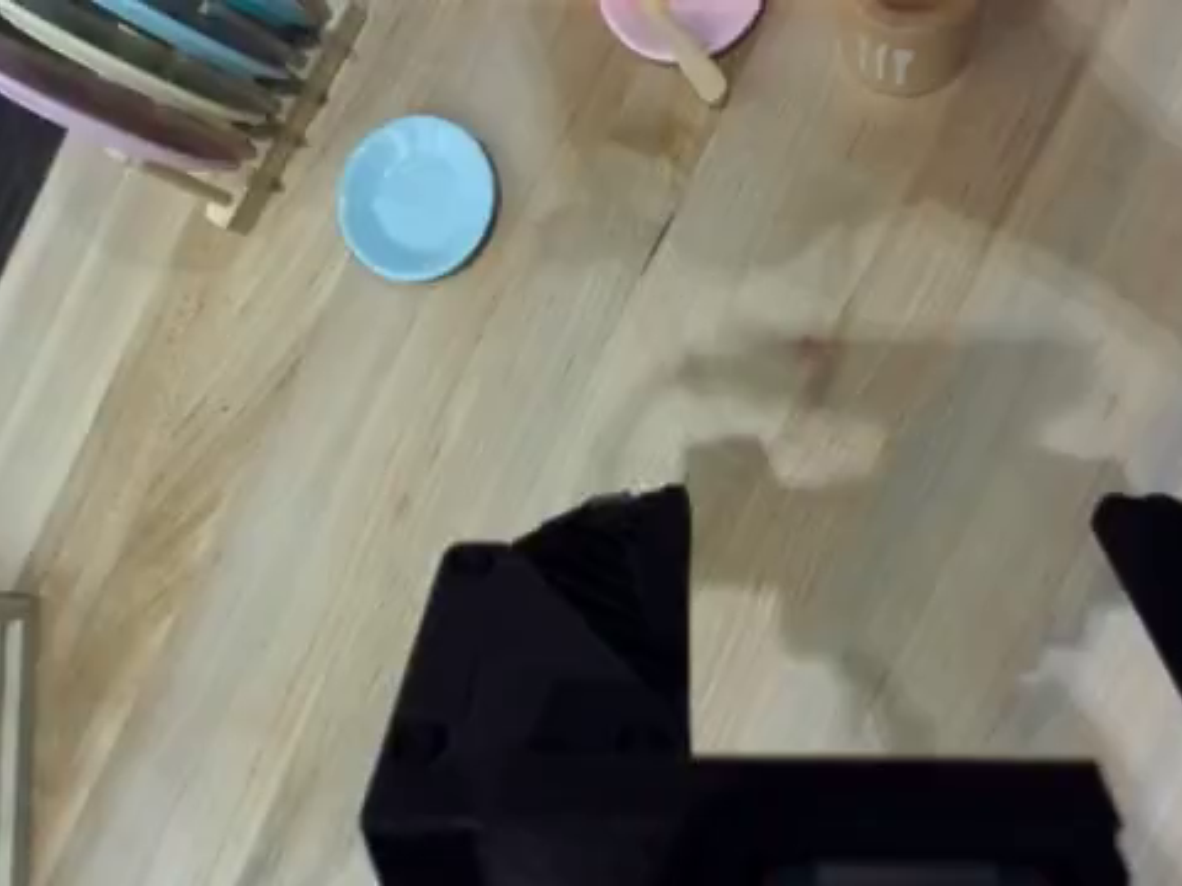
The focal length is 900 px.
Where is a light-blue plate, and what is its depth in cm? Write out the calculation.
Location: (417, 188)
Opposite edges: (358, 257), (474, 140)
Apparent span = √((474 - 358)² + (257 - 140)²) = 165 px
True span ≈ 7.9 cm
Distance = focal length × true span / apparent span = 900 × 7.9 / 165 = 43.1 cm
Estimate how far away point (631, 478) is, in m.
0.41
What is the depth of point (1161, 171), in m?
0.38
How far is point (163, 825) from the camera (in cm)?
44.9
